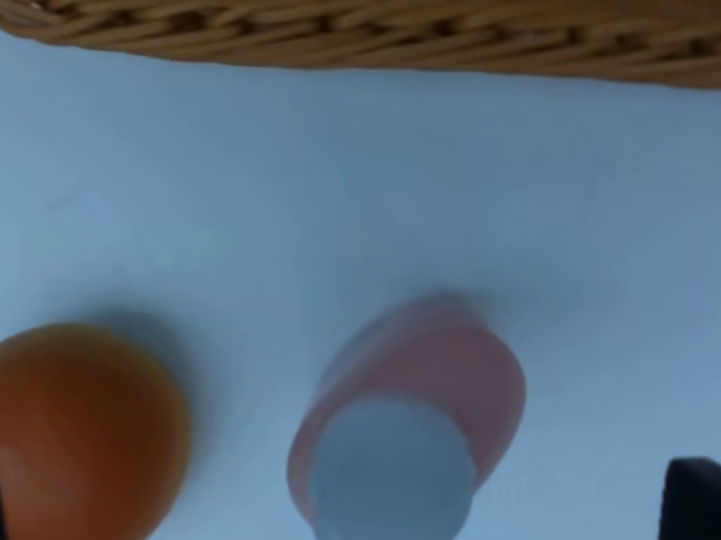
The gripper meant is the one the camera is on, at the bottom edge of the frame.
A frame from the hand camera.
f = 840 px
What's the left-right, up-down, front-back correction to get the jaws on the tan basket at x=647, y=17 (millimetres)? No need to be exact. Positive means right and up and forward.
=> 72, 59, 99
